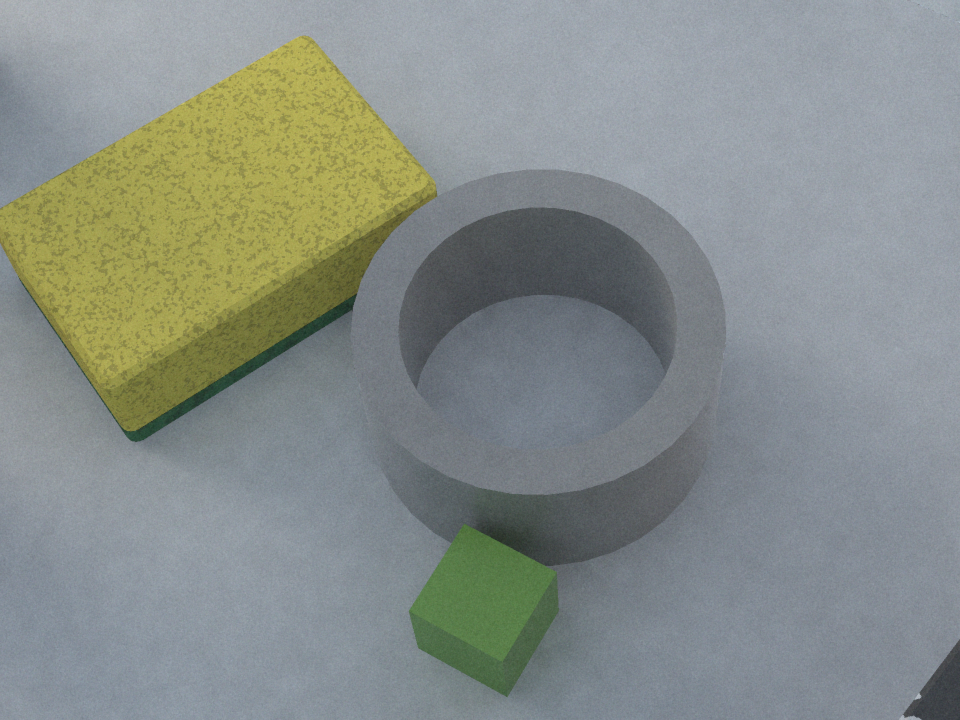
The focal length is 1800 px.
**Estimate depth: the sponge at 214,234. Measure in millimetres.**
523 millimeters

**From where this photo was taken, how far away is the spot at pixel 80,174 in millimetres?**
536 millimeters

**Could you estimate how far the block at 485,609 is from the camera in millimetres?**
471 millimeters

**Between the sponge at 214,234 and the block at 485,609, what's the distance in millimetres?**
139 millimeters

